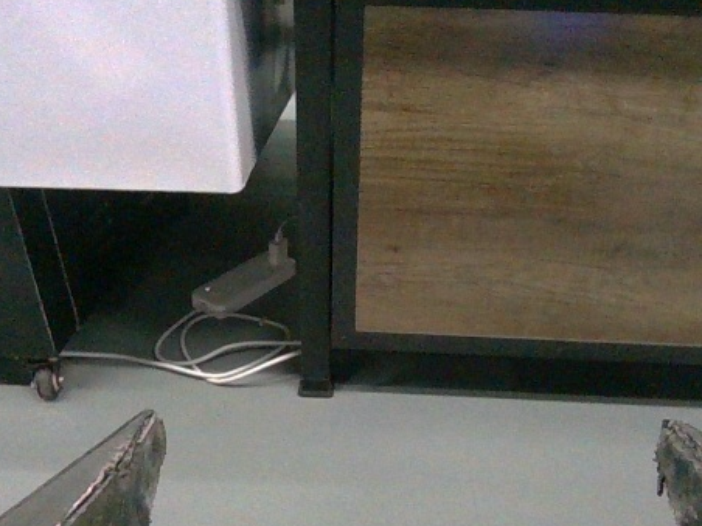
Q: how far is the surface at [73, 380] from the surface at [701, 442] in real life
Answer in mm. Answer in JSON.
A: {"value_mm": 964}
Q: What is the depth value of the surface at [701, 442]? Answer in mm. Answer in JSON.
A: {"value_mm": 88}
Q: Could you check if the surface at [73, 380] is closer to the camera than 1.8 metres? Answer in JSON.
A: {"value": true}
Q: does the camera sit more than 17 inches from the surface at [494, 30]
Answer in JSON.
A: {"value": true}
